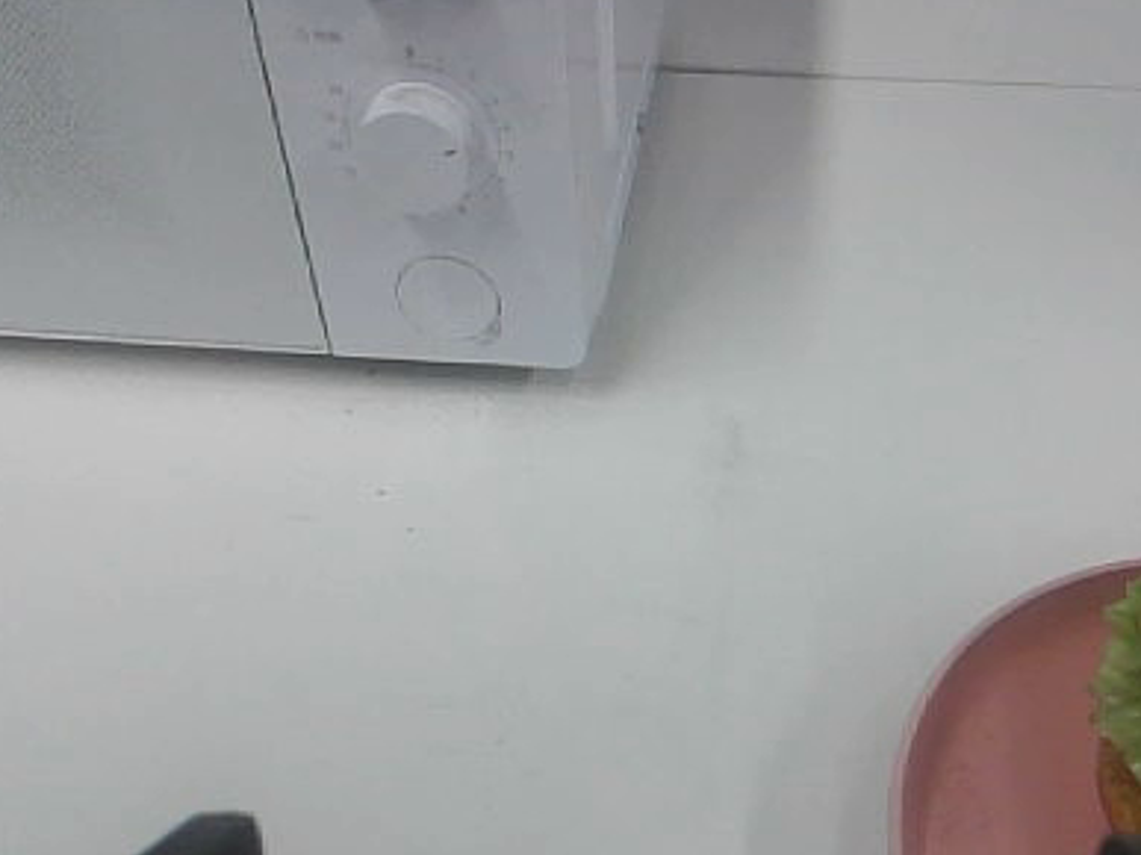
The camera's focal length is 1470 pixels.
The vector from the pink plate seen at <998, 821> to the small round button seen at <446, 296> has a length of 24.8 cm.
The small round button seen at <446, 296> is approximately 3.4 cm in width.
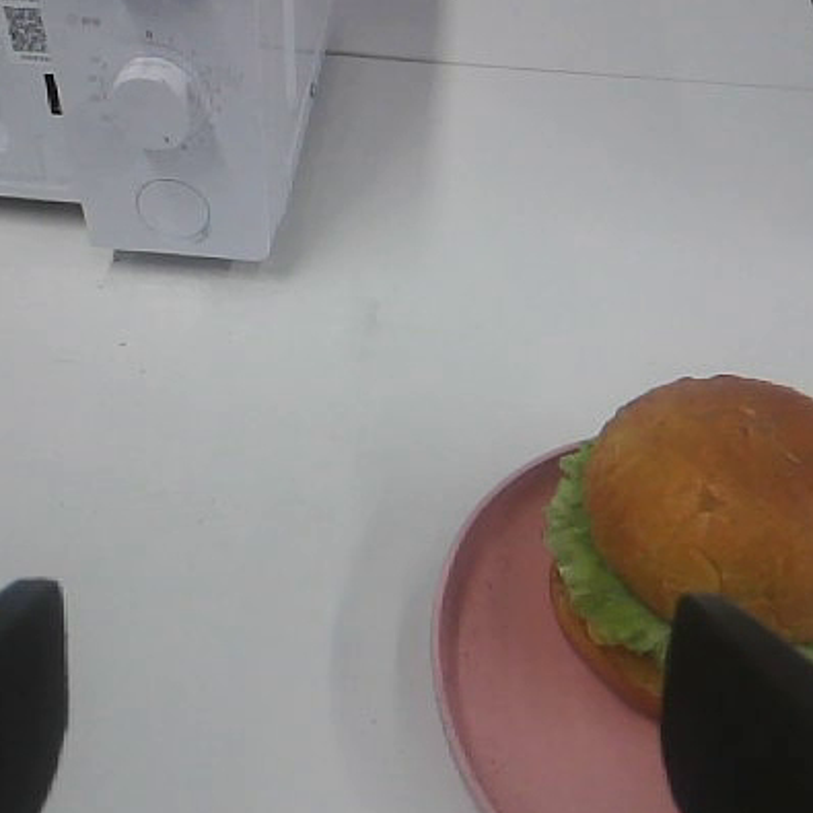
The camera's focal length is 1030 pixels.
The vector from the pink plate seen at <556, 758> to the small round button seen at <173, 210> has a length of 30.0 cm.
